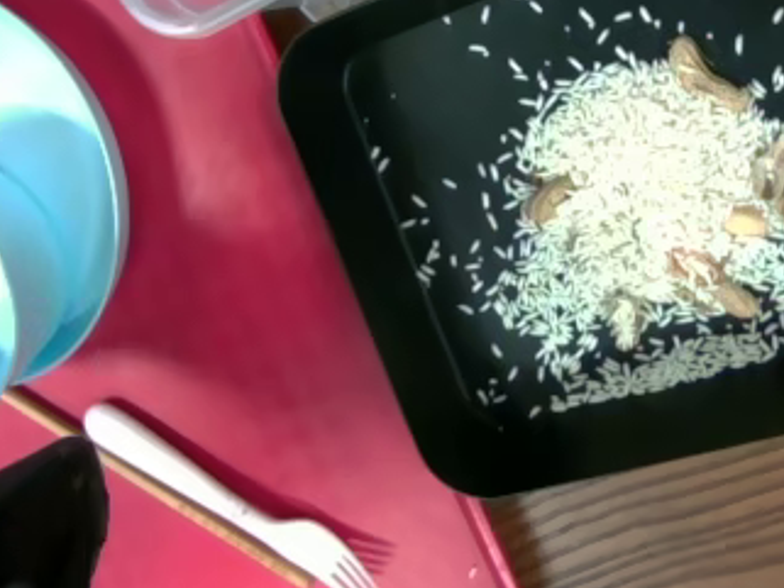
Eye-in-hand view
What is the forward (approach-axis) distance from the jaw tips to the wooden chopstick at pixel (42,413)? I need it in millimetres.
Around 223 mm
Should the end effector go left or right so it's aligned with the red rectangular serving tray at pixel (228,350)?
Left
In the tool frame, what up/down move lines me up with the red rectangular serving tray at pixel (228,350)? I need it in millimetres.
Down by 140 mm
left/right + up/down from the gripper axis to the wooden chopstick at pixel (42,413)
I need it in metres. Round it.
Left by 0.21 m / down by 0.18 m
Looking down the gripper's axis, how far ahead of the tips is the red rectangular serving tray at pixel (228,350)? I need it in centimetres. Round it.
Around 22 cm
